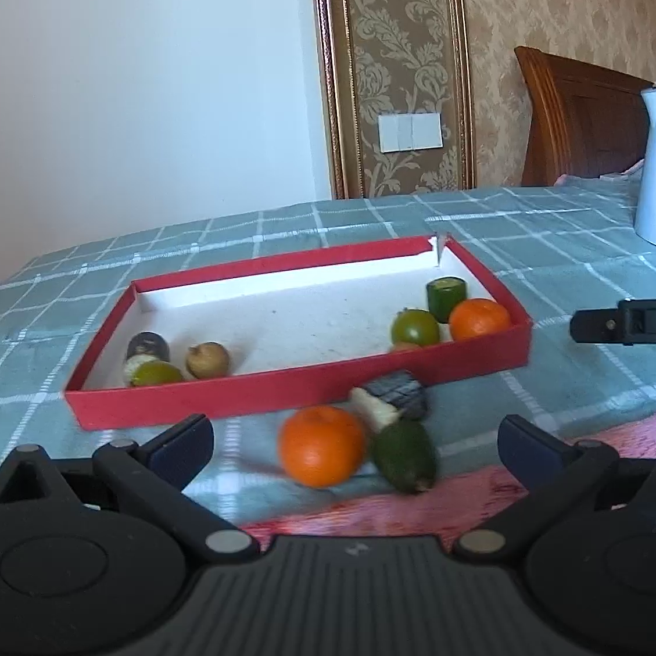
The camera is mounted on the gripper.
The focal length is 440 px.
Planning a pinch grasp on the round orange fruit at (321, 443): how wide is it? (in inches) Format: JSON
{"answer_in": 1.6}
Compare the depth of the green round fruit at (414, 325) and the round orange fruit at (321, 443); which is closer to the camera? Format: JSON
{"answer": "round orange fruit"}
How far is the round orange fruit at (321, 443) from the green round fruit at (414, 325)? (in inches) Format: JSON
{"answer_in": 4.9}
